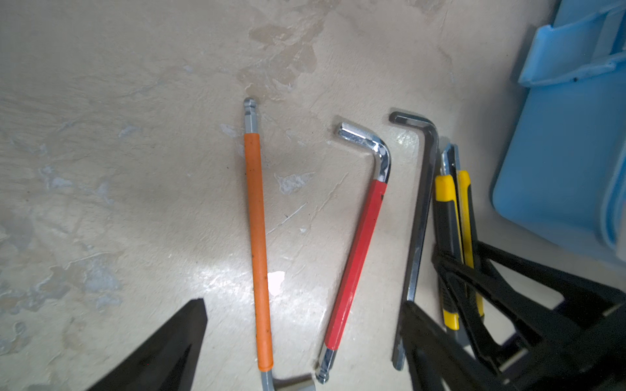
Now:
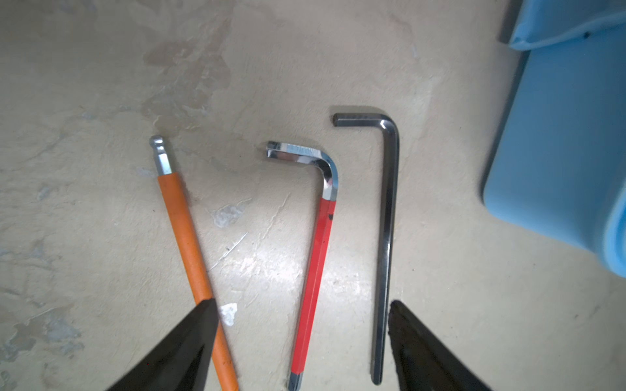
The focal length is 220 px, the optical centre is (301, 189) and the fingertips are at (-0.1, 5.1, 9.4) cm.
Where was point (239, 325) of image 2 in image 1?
[283, 295]
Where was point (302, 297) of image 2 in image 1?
[344, 273]
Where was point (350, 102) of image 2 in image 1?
[404, 106]
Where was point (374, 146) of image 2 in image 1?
[417, 146]
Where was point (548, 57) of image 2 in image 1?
[545, 94]
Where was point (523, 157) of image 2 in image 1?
[529, 167]
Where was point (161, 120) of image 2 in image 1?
[253, 87]
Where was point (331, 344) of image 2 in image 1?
[361, 326]
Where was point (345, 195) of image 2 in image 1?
[390, 183]
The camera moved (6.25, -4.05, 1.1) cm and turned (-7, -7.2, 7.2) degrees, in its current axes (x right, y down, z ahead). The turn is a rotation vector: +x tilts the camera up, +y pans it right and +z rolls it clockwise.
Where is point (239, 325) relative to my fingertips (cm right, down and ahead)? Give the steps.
Match in image 1: (283, 295)
Lens distortion: small
Corrected for the turn = (283, 295) rotated by (7, 7.2, -7.2) degrees = (322, 263)
Parallax in x = 322 - 239 = 83 px
Pixels from centre = 322 - 301 = 21 px
Depth = (focal length · move right - pixels from centre · move ahead) / parallax = (220 · 6.25 - 21 · 1.1) / 83 = (1375 - 23.1) / 83 = 1351.9 / 83 = 16.3 cm
Right of the camera ≈ -4.6 cm
Down from the camera ≈ 9.4 cm
From the fingertips = (right, down, depth) - fingertips = (-4.6, 9.4, 16.3) - (-0.1, 5.1, 9.4) = (-4.5, 4.3, 6.9) cm
If I closed now, would that point be between the fingertips? no
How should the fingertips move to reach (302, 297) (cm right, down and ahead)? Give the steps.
Match in image 1: (344, 273)
Lens distortion: small
Corrected for the turn = (344, 273) rotated by (7, 7.2, -7.2) degrees = (380, 238)
Parallax in x = 380 - 302 = 78 px
Pixels from centre = 380 - 301 = 79 px
Depth = (focal length · move right - pixels from centre · move ahead) / parallax = (220 · 6.25 - 79 · 1.1) / 78 = (1375 - 86.9) / 78 = 1288.1 / 78 = 16.5 cm
Right of the camera ≈ 0.1 cm
Down from the camera ≈ 7.6 cm
From the fingertips = (right, down, depth) - fingertips = (0.1, 7.6, 16.5) - (-0.1, 5.1, 9.4) = (0.2, 2.5, 7.1) cm
If I closed now, would that point be between the fingertips? no
